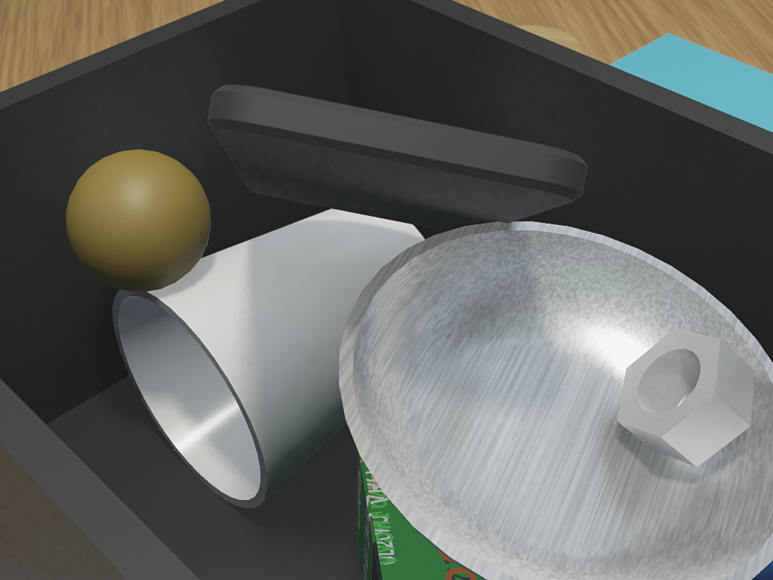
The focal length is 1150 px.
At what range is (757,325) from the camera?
0.324 meters

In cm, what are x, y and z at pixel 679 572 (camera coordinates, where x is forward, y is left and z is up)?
(23.6, -6.0, -5.8)

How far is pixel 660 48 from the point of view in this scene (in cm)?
49.1

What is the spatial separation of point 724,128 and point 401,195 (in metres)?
0.098

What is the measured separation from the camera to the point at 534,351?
0.280m

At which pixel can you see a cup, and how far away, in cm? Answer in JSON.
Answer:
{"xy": [257, 347], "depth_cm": 32.0}

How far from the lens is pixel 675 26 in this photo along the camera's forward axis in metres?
0.610

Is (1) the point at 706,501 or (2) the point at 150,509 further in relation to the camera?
(2) the point at 150,509

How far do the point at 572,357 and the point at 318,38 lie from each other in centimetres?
17.3

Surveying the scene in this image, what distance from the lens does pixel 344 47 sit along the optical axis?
1.346 ft

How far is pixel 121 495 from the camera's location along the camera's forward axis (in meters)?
0.368

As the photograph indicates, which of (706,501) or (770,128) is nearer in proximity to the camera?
(706,501)

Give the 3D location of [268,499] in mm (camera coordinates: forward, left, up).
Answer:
(364, 37, -66)

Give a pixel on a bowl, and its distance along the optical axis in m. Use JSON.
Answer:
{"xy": [534, 409], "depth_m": 0.268}

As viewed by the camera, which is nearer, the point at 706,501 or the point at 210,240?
the point at 706,501

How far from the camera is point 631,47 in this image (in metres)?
0.594

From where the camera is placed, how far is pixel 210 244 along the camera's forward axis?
16.13 inches

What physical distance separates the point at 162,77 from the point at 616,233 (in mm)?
150

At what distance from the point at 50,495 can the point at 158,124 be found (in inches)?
7.09
